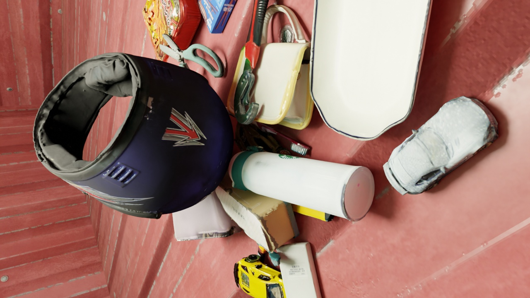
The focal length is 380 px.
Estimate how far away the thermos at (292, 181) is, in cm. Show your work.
Opposite edges: (228, 174), (374, 196)
Physical span across the view ~ 20.5 cm
Span in the image = sqrt((374 - 228)**2 + (196 - 174)**2) = 148 px
Distance = focal length * physical span / span in the image = 380 * 20.5 / 148 = 52.6 cm
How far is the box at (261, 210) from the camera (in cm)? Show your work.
Opposite edges: (222, 180), (297, 235)
Physical span across the view ~ 15.6 cm
Span in the image = sqrt((297 - 222)**2 + (235 - 180)**2) = 93 px
Distance = focal length * physical span / span in the image = 380 * 15.6 / 93 = 63.7 cm
